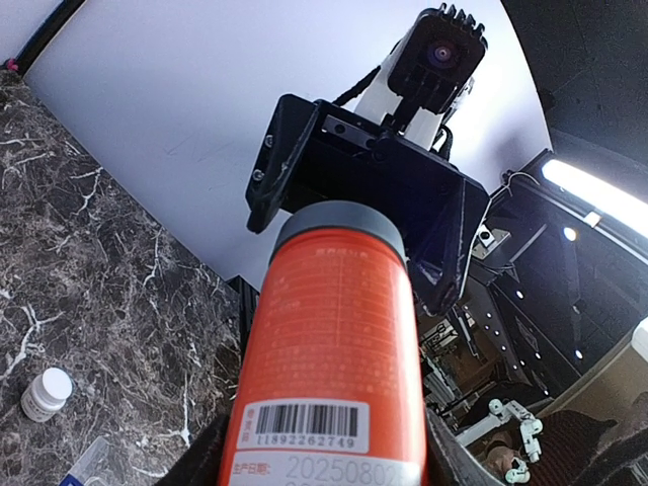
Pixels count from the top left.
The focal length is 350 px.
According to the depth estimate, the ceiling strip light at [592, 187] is 57.5cm from the camera.
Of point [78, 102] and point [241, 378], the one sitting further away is point [78, 102].
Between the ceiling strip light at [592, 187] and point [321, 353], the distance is 79.1cm.
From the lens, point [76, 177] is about 48.6cm away.
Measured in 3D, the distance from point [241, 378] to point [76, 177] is 57.7cm.
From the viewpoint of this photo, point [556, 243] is 361.2cm away.
